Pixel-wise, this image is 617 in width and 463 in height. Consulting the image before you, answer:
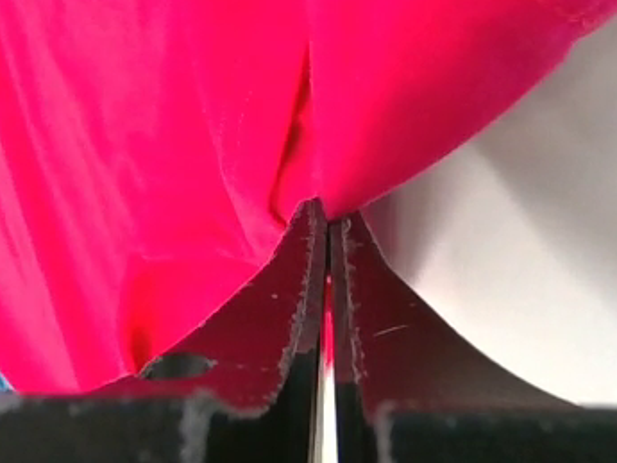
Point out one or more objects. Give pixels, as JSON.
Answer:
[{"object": "red cloth", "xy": [195, 45]}]

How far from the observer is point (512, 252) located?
0.191m

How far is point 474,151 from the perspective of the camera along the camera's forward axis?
0.624 ft

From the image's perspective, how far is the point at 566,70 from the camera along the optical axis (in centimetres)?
16.5

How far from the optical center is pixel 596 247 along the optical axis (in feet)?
0.564

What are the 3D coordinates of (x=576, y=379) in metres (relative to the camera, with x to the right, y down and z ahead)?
(0.073, 0.039, 0.187)

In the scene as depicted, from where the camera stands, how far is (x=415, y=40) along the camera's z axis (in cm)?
13.6

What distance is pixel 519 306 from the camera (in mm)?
194

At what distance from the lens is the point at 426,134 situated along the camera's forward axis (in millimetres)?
146

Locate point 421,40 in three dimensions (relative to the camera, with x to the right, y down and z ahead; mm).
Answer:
(22, -39, 135)

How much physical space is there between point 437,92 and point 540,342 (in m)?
0.088

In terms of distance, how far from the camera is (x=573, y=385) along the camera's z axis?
0.189 metres

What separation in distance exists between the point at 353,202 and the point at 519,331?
74 mm
